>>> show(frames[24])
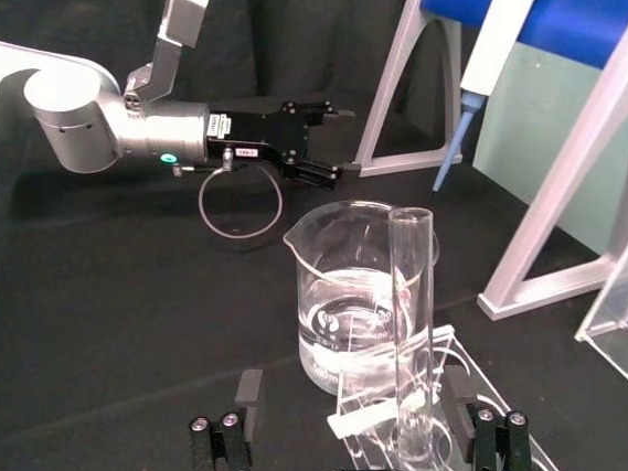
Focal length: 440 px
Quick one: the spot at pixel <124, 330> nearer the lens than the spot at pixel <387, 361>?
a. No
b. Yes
a.
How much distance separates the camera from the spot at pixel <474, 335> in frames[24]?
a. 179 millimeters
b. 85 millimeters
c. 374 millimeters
c.
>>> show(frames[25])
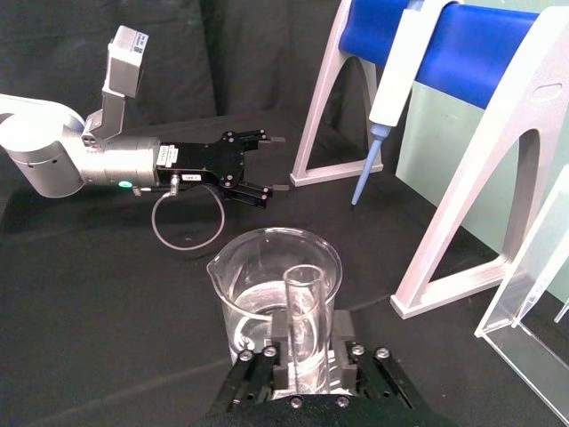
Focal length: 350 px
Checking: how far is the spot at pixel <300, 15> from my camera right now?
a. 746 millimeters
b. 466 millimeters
a.
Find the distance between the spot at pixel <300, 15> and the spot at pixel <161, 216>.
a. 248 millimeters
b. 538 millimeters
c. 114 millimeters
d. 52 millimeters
b.
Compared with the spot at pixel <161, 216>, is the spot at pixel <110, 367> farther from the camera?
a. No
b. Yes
a.
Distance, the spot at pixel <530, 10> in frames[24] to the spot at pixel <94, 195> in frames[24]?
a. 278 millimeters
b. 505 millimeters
b.
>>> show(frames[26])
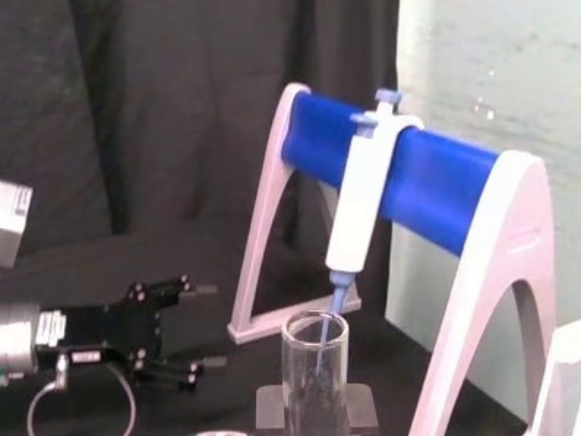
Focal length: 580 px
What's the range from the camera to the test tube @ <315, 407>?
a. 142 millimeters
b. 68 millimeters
a.
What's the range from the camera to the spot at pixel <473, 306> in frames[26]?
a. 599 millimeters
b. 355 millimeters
b.
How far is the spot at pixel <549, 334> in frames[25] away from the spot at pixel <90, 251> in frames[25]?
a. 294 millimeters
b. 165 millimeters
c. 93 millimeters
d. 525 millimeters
d.
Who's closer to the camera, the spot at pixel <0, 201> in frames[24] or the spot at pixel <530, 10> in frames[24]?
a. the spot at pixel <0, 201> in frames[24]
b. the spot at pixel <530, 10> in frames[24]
b.
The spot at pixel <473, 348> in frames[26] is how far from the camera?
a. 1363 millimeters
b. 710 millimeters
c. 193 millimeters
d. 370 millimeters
d.
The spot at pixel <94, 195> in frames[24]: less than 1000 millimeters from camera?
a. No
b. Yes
b.
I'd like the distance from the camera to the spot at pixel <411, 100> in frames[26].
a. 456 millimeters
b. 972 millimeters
b.
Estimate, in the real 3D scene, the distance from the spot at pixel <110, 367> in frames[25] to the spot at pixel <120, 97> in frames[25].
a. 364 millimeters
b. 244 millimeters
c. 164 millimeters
b.
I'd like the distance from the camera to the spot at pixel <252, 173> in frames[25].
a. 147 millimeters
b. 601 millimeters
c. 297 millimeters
b.
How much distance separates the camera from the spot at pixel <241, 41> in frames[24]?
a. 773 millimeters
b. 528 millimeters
a.
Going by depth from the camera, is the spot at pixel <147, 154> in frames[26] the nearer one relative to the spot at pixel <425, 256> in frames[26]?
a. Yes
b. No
a.
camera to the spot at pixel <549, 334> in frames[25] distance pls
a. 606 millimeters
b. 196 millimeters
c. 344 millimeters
c.
